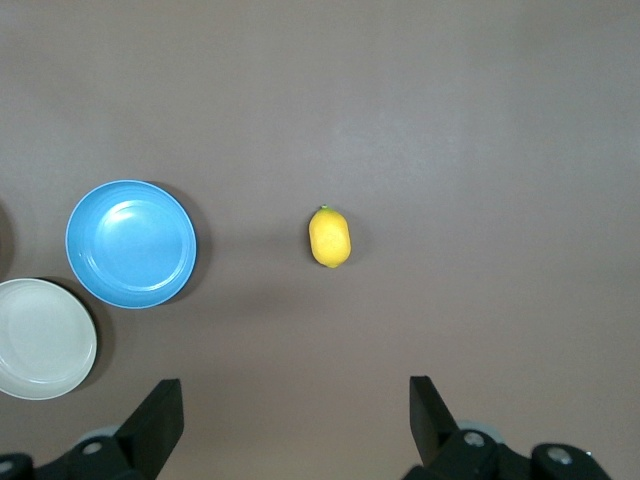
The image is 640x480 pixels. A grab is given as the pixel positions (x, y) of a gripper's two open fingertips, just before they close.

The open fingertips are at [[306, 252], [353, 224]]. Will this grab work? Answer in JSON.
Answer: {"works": true}

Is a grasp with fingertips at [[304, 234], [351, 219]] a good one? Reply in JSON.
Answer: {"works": true}

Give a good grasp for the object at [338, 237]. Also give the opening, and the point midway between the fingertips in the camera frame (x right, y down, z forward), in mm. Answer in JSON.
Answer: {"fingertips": [[304, 240], [355, 232]], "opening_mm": 77, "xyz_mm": [11, -8, 578]}

